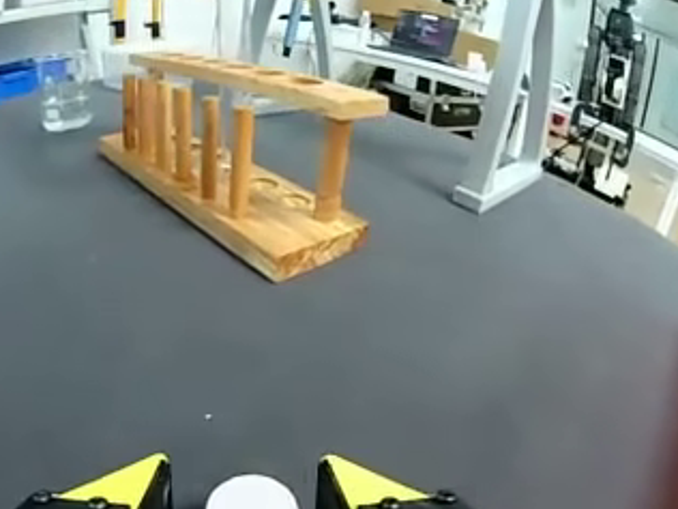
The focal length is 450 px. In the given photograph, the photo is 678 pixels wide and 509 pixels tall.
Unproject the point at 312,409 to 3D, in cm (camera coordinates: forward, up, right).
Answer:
(15.2, -5.4, -0.8)

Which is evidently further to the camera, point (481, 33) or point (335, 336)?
point (481, 33)

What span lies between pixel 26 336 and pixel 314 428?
0.126m

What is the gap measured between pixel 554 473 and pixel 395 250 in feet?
0.503

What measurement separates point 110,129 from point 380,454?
419 millimetres

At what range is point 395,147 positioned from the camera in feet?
1.471

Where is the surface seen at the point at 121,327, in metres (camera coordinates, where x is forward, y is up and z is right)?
(0.171, -0.030, -0.090)

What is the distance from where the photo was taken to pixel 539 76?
1.220ft

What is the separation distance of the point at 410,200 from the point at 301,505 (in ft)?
0.810

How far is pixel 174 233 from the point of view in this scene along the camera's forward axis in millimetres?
245

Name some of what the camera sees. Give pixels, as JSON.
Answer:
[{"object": "beaker", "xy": [63, 97]}]

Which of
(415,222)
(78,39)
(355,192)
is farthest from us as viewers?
(78,39)

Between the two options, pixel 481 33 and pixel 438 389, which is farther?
pixel 481 33

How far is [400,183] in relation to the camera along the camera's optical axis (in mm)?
359

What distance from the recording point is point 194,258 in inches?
8.82

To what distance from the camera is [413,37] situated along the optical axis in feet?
7.107

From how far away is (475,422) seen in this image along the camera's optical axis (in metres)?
0.158

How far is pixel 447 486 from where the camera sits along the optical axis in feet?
0.432
